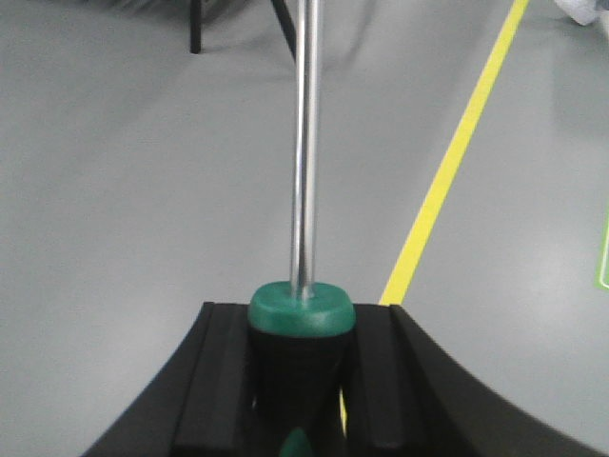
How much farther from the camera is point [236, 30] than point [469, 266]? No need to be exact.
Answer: 0.8 metres.
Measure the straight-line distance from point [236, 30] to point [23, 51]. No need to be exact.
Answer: 1.0 metres.
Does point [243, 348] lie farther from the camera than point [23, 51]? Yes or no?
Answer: No.
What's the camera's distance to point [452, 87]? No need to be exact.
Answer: 1.8 metres.
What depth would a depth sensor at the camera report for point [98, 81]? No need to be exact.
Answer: 2.0 metres.
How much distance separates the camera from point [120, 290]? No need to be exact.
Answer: 1.4 metres.
